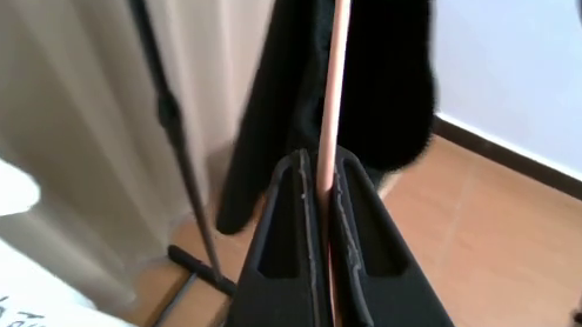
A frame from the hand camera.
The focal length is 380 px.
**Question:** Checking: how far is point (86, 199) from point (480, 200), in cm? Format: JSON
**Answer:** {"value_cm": 133.7}

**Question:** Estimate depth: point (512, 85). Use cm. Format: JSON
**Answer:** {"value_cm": 129.8}

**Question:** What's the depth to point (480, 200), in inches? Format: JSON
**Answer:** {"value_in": 58.0}

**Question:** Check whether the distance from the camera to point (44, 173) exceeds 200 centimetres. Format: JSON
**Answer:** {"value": false}

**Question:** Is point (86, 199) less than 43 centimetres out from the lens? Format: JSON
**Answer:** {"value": false}

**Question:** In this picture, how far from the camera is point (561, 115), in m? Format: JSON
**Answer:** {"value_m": 1.277}

